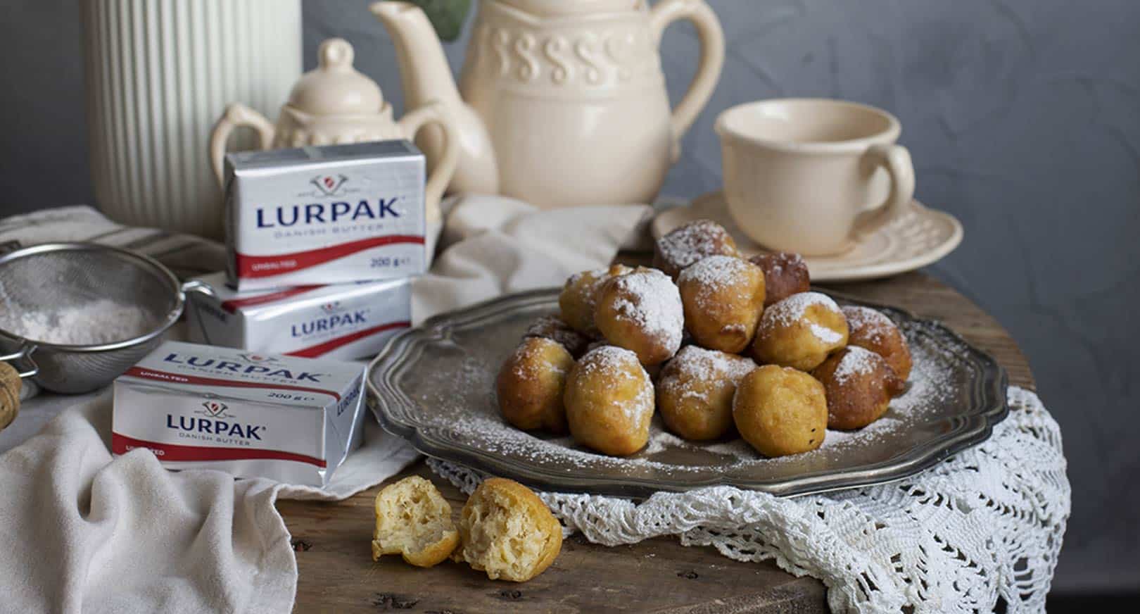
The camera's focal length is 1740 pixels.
The ceramic saucer located at [865, 249] sits deeper in the scene than the lurpak butter box located at [241, 412], by 29.2 centimetres.
Seen from the camera, the white lace doily lies at a depth of 74.4 centimetres.
Comparing pixel [699, 380] with pixel [634, 229], the nearer to the camera is pixel [699, 380].
Seen from the camera, the pewter plate located at [473, 430] lies at a depth of 80.8 centimetres.
